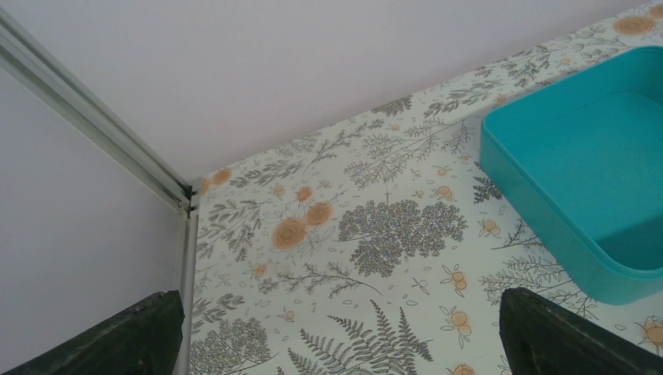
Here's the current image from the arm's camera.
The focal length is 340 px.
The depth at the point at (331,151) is 44.5 cm.
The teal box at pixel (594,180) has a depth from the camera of 31.4 cm.
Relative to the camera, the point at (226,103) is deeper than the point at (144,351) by 35.9 cm.
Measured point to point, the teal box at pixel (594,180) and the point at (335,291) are 26.6 cm apart.
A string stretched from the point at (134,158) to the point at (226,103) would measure 14.1 cm.
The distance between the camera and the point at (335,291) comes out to 32.9 cm.
